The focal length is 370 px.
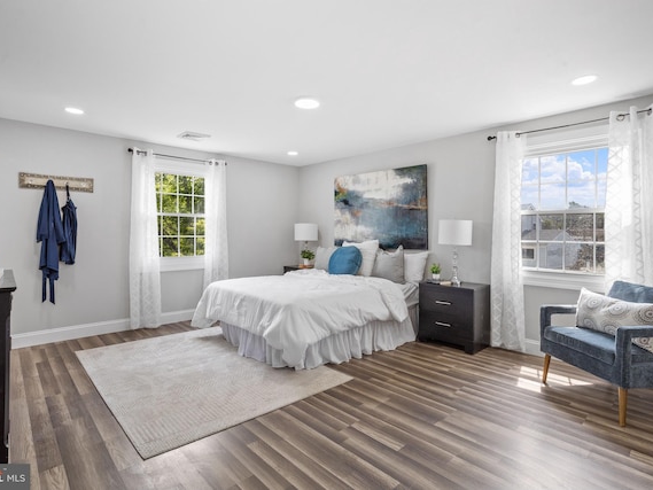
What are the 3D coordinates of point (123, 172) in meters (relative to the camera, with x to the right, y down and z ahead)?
(-2.59, -0.92, 4.66)

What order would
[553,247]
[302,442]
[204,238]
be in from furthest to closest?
[204,238], [553,247], [302,442]

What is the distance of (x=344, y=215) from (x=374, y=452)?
3.99 meters

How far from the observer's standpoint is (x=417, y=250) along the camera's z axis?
16.0 ft

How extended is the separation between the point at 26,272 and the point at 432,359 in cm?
443

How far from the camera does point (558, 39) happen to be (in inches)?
90.5

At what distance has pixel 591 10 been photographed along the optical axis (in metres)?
2.02

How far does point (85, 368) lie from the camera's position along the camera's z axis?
3.33 metres

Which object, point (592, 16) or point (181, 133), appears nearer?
point (592, 16)

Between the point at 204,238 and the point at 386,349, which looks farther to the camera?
the point at 204,238

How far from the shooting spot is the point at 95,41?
2.27 metres

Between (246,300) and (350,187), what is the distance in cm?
270

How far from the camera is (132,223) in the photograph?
464 centimetres

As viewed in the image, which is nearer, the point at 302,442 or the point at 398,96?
the point at 302,442

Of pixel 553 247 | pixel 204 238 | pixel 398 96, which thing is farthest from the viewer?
pixel 204 238

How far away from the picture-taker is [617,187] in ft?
10.9

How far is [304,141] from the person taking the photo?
15.8ft

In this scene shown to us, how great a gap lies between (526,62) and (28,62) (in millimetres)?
3489

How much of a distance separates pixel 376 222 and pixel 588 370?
309 centimetres

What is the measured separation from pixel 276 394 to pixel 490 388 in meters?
1.72

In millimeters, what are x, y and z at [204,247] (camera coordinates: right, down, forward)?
(-1821, 34, 5494)

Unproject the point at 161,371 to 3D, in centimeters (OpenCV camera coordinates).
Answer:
(-149, 114, 330)

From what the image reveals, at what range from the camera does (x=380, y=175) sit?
5.26 m
